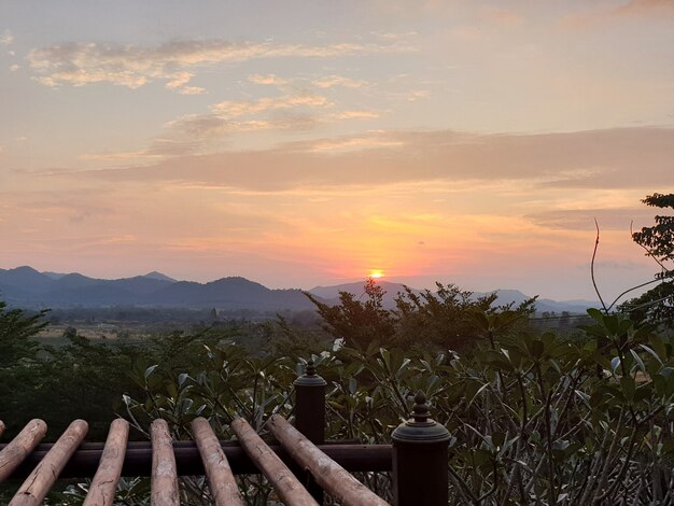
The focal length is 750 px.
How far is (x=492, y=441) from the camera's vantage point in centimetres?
364

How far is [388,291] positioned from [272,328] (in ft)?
8.61

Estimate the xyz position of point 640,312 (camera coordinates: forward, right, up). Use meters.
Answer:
(16.84, 6.78, -1.34)

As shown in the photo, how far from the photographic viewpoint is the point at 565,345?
3.52m

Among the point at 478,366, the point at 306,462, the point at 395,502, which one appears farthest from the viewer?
the point at 478,366

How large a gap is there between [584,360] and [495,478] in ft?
2.34

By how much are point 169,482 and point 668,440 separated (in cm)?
236

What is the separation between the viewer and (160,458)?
3457 mm

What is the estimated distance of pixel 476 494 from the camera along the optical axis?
13.3 feet

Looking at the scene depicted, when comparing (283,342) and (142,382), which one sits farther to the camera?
(283,342)

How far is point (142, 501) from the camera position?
491cm

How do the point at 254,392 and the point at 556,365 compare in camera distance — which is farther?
the point at 254,392

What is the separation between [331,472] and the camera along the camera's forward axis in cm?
277

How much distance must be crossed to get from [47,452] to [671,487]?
3337 mm

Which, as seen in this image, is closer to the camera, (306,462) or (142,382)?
(306,462)

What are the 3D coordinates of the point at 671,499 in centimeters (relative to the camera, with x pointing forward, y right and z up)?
(435, 193, -142)

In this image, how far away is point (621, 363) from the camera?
11.2 feet

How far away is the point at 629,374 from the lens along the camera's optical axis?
11.0 ft

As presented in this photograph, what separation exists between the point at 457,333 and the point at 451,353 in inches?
282

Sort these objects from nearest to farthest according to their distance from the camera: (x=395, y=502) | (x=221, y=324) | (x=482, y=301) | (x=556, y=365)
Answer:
(x=395, y=502), (x=556, y=365), (x=482, y=301), (x=221, y=324)

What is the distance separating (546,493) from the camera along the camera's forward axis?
4.35 m

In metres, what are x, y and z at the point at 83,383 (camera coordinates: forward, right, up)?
(13.32, -4.49, -2.31)

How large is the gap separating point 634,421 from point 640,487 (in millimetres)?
966
